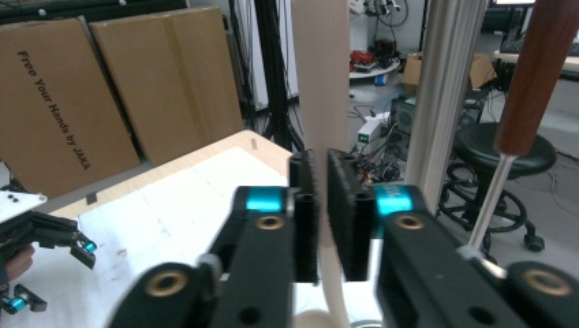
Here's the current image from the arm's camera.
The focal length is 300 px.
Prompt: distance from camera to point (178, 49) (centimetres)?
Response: Approx. 185.6 centimetres.

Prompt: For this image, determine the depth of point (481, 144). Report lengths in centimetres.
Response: Approx. 106.7 centimetres.

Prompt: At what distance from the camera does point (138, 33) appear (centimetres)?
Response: Approx. 168.8 centimetres.

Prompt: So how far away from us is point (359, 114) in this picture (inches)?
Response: Approx. 96.4 inches.

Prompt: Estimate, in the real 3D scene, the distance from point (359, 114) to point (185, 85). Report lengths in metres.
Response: Approx. 1.367 metres.

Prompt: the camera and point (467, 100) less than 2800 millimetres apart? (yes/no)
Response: Yes.

